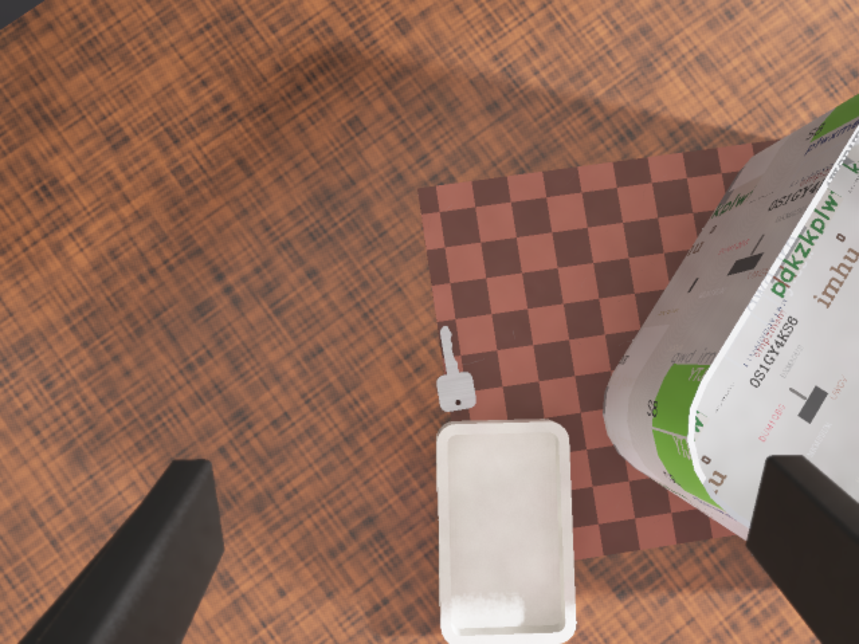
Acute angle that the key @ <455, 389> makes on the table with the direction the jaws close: 81 deg
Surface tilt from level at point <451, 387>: 0 deg
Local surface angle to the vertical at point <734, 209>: 0 deg
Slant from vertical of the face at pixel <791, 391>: 90 deg
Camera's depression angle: 86 deg
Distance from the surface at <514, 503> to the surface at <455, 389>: 3 inches
